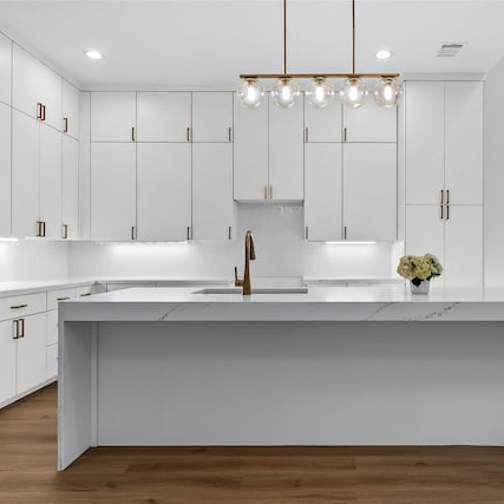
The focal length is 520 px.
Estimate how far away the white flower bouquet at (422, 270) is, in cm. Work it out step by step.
Edges: (396, 270), (442, 270)
Actual span ~ 25.9 cm
Apparent span = 442 - 396 = 46 px
Depth = focal length * actual span / apparent span = 520 * 25.9 / 46 = 292.8 cm
